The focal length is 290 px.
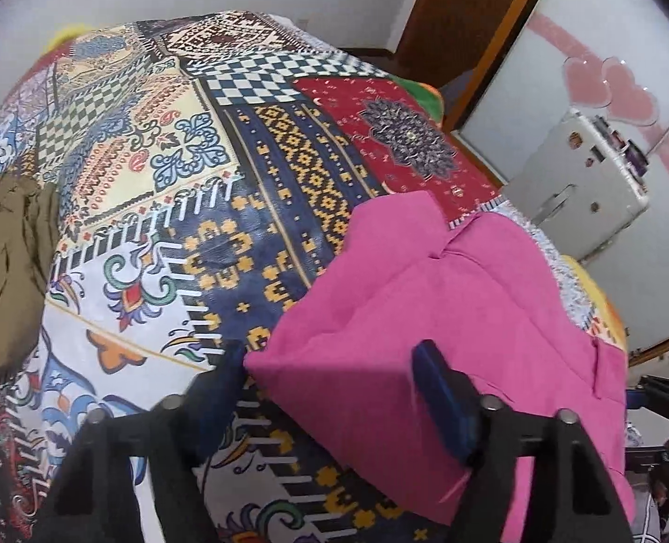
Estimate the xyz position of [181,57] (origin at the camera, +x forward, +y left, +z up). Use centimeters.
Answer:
(23.9, 18.7, 26.2)

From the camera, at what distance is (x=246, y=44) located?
28.5 centimetres

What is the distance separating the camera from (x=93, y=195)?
12.9cm

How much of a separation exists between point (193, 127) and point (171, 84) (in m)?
0.068

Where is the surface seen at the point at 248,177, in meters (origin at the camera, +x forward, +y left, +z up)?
(0.170, 0.054, 0.060)

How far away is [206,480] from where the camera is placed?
88 millimetres

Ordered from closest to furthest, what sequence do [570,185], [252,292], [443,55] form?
[252,292]
[570,185]
[443,55]

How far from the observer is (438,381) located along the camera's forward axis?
0.084 m

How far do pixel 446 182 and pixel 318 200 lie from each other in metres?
0.146

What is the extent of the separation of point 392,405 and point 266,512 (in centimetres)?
6.9

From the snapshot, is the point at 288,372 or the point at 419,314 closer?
the point at 288,372

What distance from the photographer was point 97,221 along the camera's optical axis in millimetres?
129

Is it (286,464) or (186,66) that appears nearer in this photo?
(286,464)

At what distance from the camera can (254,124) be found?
0.602 feet

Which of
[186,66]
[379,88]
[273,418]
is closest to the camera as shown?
[273,418]

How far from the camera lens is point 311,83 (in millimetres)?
253

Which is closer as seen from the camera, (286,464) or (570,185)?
(286,464)

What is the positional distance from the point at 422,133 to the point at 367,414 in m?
0.292

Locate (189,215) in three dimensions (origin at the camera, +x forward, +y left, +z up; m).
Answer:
(0.154, 0.087, 0.034)

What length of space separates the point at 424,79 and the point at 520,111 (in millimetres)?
1071

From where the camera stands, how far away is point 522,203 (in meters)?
0.807

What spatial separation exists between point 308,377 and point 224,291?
0.260 feet

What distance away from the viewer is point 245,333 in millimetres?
143
